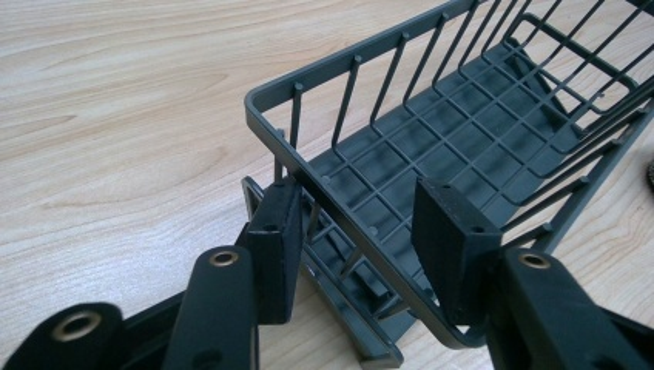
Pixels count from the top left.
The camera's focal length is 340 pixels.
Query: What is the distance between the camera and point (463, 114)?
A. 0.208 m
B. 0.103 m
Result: A
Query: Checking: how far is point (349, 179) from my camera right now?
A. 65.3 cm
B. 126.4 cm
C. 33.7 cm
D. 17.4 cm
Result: D
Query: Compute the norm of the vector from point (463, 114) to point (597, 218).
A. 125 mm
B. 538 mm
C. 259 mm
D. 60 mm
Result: A
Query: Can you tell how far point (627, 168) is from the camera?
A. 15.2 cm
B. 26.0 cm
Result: B
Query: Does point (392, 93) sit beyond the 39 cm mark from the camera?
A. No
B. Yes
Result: A
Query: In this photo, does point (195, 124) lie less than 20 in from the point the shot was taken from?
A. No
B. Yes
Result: B
